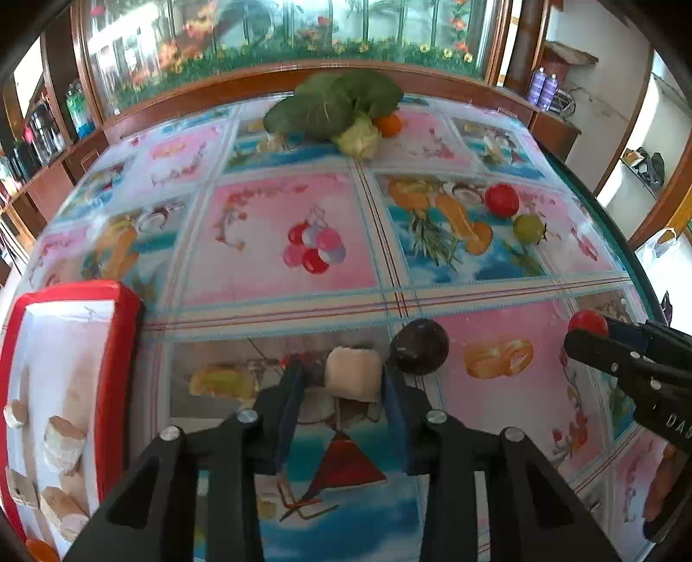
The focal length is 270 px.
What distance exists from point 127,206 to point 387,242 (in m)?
0.265

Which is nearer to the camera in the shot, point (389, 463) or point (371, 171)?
point (389, 463)

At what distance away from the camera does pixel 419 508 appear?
0.091 metres

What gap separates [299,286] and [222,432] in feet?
0.324

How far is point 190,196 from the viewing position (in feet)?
0.659

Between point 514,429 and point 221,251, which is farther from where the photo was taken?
point 221,251

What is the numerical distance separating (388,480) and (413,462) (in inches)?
2.03

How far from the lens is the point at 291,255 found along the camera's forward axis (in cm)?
16.4

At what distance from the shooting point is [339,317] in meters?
0.143

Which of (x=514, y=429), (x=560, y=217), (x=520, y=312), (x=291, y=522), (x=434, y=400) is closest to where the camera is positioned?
(x=514, y=429)

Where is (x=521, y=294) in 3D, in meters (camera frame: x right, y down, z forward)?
(0.125, -0.002, 0.156)

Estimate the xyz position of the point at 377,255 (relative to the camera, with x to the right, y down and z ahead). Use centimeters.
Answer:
(2.2, -2.7, 16.6)

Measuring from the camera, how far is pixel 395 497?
95mm

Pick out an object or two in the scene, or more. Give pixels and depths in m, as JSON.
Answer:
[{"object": "pale banana chunk", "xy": [352, 374], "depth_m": 0.112}, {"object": "red-rimmed tray", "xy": [120, 367], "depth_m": 0.100}, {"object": "dark round fruit", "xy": [420, 346], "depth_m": 0.118}]

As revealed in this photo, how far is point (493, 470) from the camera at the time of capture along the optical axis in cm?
5.8

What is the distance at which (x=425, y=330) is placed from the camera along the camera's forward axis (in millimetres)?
122

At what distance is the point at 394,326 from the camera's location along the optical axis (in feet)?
0.462

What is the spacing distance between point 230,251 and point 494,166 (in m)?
0.301
